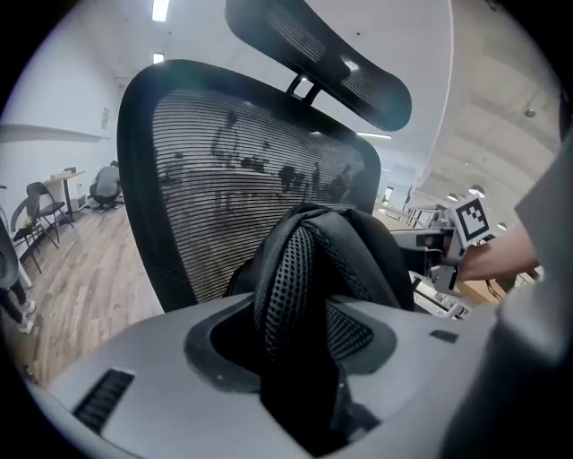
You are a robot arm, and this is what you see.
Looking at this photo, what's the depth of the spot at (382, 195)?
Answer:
I'd say 4.88 metres.
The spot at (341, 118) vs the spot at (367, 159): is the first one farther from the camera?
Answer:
Yes.
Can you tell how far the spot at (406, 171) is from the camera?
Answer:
Roughly 4.02 metres.
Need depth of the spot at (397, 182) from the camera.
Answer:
I'd estimate 4.39 metres.
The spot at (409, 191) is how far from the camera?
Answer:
I'd say 3.84 metres.
